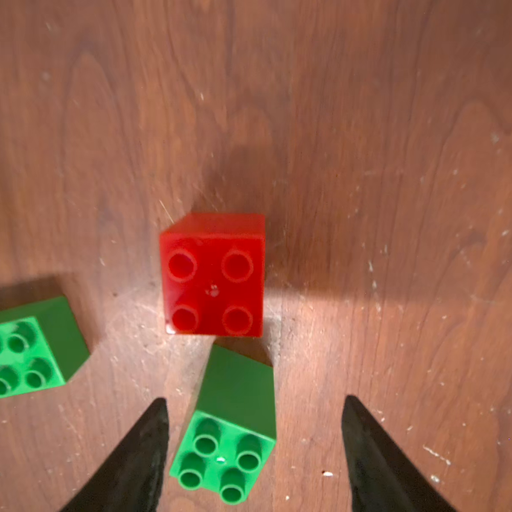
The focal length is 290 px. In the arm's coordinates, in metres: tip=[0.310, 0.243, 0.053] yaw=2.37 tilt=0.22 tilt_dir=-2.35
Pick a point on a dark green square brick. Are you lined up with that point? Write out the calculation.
Dark green square brick: at (229, 436)
Spot straight below the gripper: (259, 343)
Error right in the picture ≈ -0.011 m
Error up in the picture ≈ -0.013 m
Picture right, in the arm's axes = (cos(yaw), sin(yaw)) = (cos(2.37), sin(2.37)) = (-0.717, 0.697)
Picture up, in the arm's axes = (-sin(yaw), cos(yaw)) = (-0.697, -0.717)
Move = error right * picture right + error up * picture up = -0.011 * (-0.717, 0.697) + (-0.013) * (-0.697, -0.717) = (0.017, 0.002) m
Goal = tip + move = (0.310, 0.243) + (0.017, 0.002) = (0.327, 0.245) m
Distance to move = sqrt(0.017^2 + 0.002^2) = 0.017 m
Lined up (within 0.02 m)? 0.017 < 0.02, so yes
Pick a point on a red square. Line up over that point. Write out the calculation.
Red square: at (213, 275)
Spot straight below the gripper: (259, 343)
Error right in the picture ≈ -0.014 m
Error up in the picture ≈ 0.045 m
Picture right, in the arm's axes = (cos(yaw), sin(yaw)) = (cos(2.37), sin(2.37)) = (-0.717, 0.697)
Picture up, in the arm's axes = (-sin(yaw), cos(yaw)) = (-0.697, -0.717)
Move = error right * picture right + error up * picture up = -0.014 * (-0.717, 0.697) + 0.045 * (-0.697, -0.717) = (-0.021, -0.042) m
Goal = tip + move = (0.310, 0.243) + (-0.021, -0.042) = (0.289, 0.201) m
Distance to move = sqrt((-0.021)^2 + (-0.042)^2) = 0.047 m
Lined up to begin with (within 0.02 m)? 0.047 >= 0.02, so no
